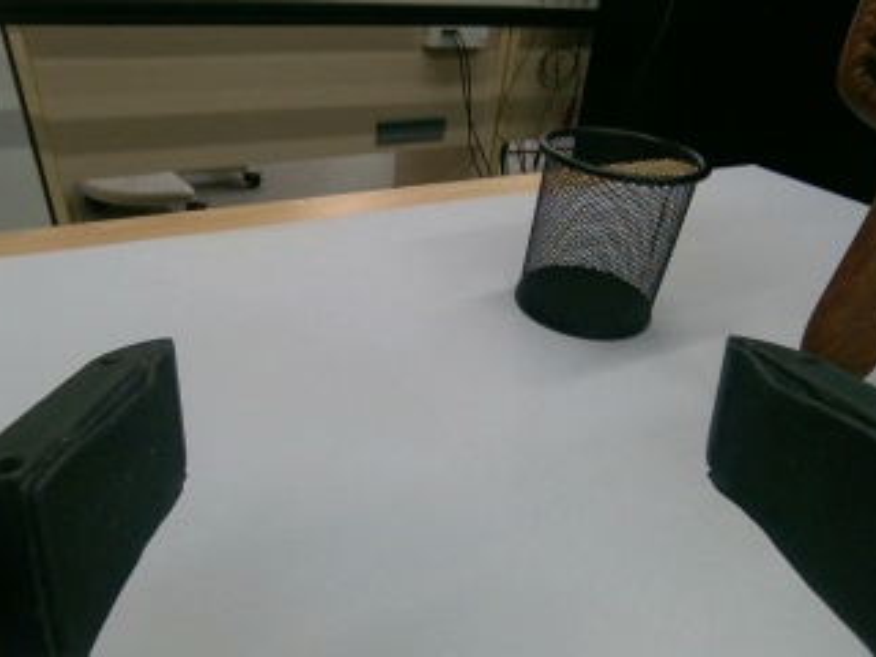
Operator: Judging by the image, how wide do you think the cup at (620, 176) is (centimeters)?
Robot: Somewhere near 7.1 cm.
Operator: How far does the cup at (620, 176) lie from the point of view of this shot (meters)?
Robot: Depth: 0.289 m.
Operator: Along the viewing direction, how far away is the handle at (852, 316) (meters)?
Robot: The depth is 0.257 m.
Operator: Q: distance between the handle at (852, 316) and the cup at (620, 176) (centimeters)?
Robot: ~11.7 cm
